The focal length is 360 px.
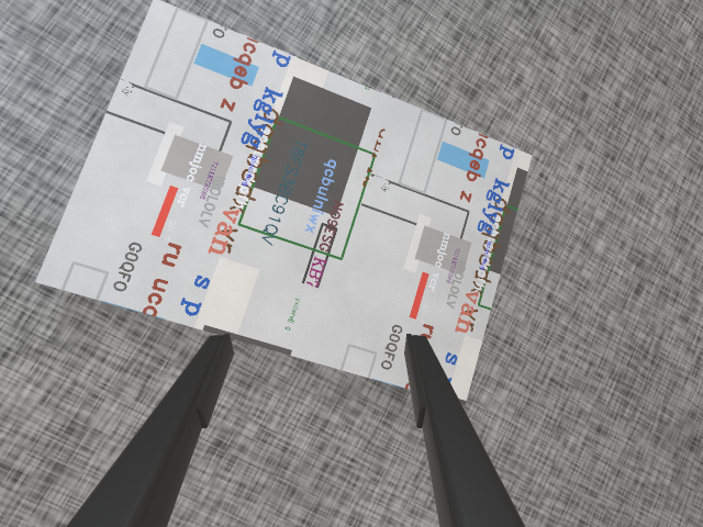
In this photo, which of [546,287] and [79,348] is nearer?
[79,348]

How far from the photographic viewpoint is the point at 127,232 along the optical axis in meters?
0.171

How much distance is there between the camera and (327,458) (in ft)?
0.657

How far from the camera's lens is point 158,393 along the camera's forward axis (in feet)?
0.614

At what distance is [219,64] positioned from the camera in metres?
0.183

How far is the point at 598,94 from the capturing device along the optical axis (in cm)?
24.6

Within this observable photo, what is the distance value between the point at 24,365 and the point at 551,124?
0.333m

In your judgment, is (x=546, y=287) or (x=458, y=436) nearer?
(x=458, y=436)

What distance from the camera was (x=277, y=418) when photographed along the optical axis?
197mm

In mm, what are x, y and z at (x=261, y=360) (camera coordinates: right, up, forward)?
(-49, -53, 197)

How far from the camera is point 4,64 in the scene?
0.603 feet

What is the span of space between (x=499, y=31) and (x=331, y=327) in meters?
0.220

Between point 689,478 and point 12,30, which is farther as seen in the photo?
point 689,478

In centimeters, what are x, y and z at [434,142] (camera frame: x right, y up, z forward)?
(4.6, 6.8, 20.1)

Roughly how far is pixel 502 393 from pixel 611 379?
7.8cm

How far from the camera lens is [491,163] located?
20.6 cm

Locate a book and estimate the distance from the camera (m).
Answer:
[287,206], 0.185 m

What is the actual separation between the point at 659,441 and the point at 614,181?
176 millimetres
